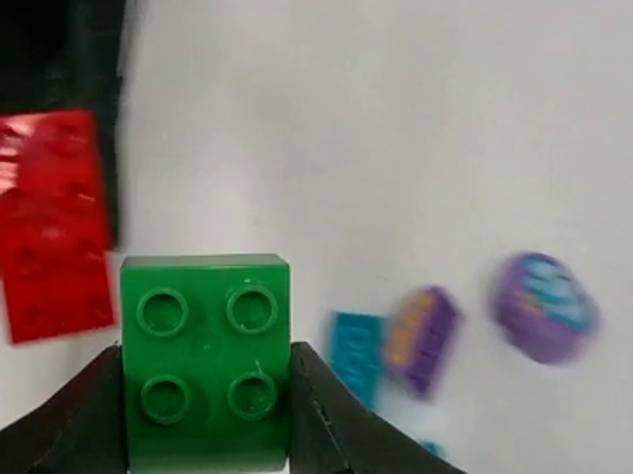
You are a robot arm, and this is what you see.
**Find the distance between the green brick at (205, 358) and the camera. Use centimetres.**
Looks like 12.8 cm.

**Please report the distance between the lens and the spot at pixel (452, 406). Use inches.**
I'd say 16.3 in.

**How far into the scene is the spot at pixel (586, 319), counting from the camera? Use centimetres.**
The depth is 40.9 cm.

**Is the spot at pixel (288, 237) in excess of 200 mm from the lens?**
Yes.

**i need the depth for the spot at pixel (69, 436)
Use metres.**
0.090 m or so.

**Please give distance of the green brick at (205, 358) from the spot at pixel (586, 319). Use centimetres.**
The distance is about 33.0 cm.

